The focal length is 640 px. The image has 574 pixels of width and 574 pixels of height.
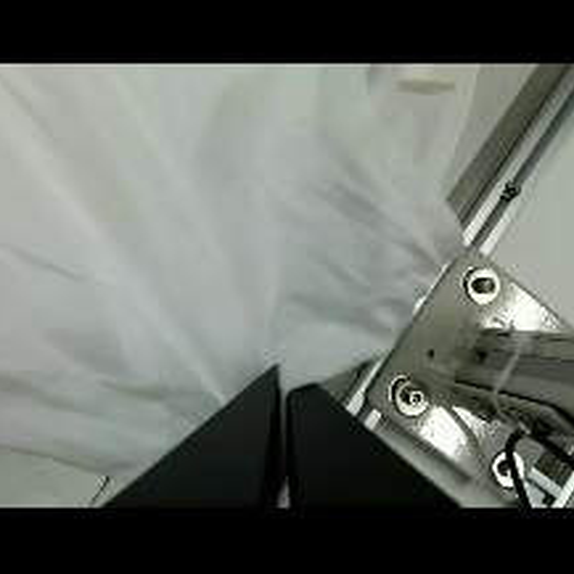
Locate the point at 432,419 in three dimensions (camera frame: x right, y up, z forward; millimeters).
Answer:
(76, -69, 335)

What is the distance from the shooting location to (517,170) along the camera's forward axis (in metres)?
0.361

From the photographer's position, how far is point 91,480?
300 mm

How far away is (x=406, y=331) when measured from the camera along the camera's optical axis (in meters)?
0.340

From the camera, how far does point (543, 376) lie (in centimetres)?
27.4

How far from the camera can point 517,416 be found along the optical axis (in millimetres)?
288

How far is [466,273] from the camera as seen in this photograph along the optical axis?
0.345m

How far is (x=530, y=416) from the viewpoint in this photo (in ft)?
0.919

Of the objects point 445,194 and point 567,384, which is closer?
point 567,384

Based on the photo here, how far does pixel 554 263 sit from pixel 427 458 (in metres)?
0.133

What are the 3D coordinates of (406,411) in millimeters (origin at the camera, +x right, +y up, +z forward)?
(62, -64, 330)

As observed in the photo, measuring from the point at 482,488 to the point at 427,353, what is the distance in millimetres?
86

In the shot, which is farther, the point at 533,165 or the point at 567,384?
the point at 533,165

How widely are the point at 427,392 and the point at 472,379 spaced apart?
25 mm

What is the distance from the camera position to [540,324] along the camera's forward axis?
1.159 ft

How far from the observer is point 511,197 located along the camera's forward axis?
35.8 cm

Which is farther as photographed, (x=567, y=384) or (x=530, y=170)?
(x=530, y=170)

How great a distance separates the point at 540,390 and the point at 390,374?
8.2 cm

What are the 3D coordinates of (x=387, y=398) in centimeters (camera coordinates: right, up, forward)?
(5.2, -5.8, 33.0)

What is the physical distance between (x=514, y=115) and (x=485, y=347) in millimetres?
136
